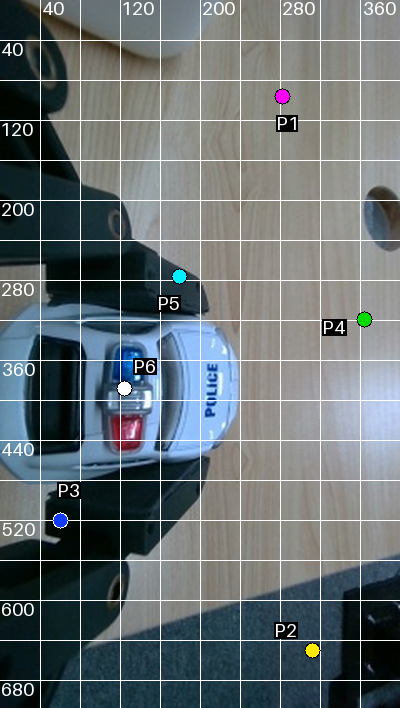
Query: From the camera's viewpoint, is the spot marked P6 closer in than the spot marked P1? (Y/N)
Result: Y.
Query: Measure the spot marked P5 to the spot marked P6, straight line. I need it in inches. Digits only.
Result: 1
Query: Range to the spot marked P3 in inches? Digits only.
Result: 3
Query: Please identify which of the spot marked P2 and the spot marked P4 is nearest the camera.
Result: spot marked P4
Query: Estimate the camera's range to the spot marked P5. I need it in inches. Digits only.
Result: 3
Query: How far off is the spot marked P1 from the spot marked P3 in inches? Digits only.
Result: 11
